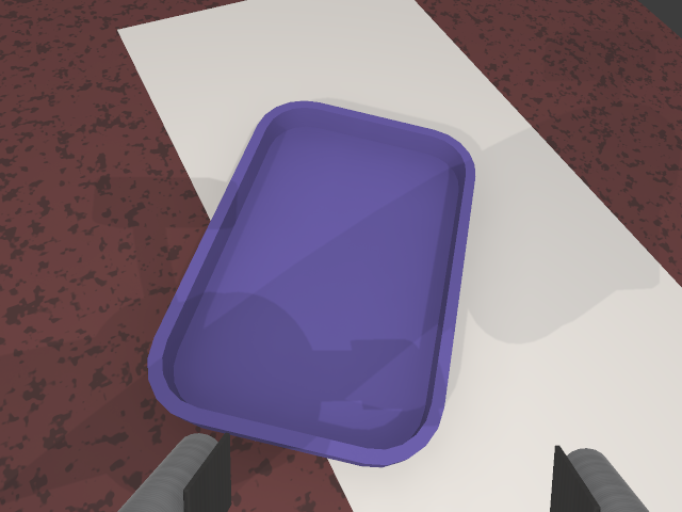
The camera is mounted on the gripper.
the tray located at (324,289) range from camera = 8.9 in
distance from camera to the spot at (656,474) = 7.5 in
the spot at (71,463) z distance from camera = 7.5 in
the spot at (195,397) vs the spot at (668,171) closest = the spot at (195,397)
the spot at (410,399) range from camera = 7.9 in
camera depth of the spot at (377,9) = 13.5 in
